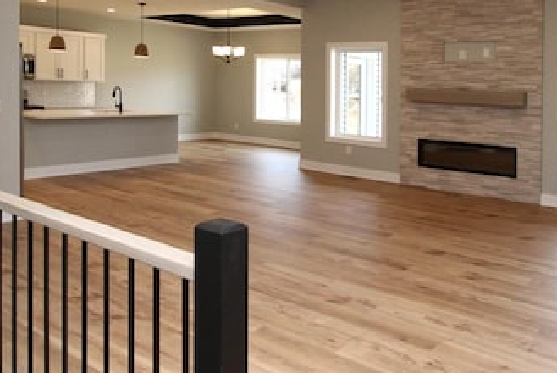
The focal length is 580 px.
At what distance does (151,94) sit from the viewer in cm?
1236

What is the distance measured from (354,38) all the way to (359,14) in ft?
1.10

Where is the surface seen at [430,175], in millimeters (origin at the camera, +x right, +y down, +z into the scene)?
(1961, -162, 7643)

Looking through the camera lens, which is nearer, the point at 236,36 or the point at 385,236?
the point at 385,236

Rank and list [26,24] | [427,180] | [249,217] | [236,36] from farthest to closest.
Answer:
[236,36], [26,24], [427,180], [249,217]

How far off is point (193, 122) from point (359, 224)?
28.1ft

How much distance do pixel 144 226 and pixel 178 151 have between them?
5.35 m

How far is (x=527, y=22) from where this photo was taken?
6689 mm

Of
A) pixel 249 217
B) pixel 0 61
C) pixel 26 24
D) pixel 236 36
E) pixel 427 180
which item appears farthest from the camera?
pixel 236 36

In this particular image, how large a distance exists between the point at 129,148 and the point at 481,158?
4933 mm

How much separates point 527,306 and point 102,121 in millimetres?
6255

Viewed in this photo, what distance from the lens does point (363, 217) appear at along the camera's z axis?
5.89m

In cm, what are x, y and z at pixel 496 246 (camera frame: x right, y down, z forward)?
(181, 48, 500)

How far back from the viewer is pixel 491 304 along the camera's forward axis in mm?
3658

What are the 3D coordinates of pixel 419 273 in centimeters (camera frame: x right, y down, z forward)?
(98, 60, 420)

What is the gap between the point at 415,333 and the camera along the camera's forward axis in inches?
126

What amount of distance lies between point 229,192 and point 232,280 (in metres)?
5.77

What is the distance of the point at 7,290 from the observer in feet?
11.6

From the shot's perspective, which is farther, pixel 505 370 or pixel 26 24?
pixel 26 24

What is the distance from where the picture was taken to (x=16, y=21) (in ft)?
15.6

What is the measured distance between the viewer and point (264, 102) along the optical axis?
13.0 meters

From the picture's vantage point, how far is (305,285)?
3.87 meters
